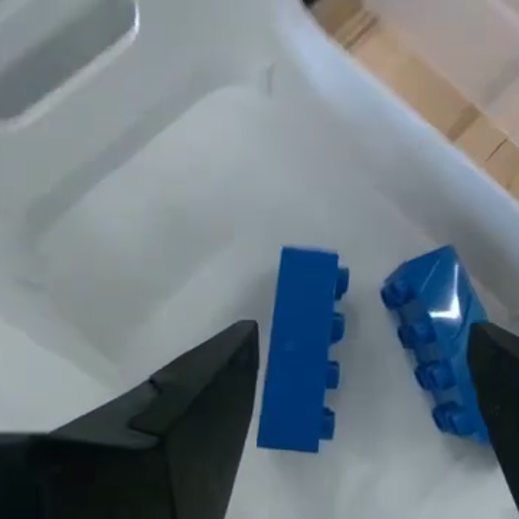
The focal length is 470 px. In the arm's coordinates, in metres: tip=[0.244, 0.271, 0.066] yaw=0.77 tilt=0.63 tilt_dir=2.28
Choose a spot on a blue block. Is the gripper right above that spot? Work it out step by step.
Blue block: pixel (307, 323)
Spot straight below the gripper: (347, 367)
Gap right in the image ~ -0.015 m
Gap up in the image ~ 0.012 m
Image right, in the arm's axes = (cos(yaw), sin(yaw)) = (cos(0.77), sin(0.77)) = (0.718, 0.696)
Image up, in the arm's axes = (-sin(yaw), cos(yaw)) = (-0.696, 0.718)
Move = gap right * image right + gap up * image up = -0.015 * (0.718, 0.696) + 0.012 * (-0.696, 0.718) = (-0.019, -0.002) m
Goal = tip + move = (0.244, 0.271) + (-0.019, -0.002) = (0.225, 0.269) m
Length of the move = sqrt((-0.019)**2 + (-0.002)**2) = 0.019 m
Lined up (within 0.02 m)? 0.019 < 0.02, so yes
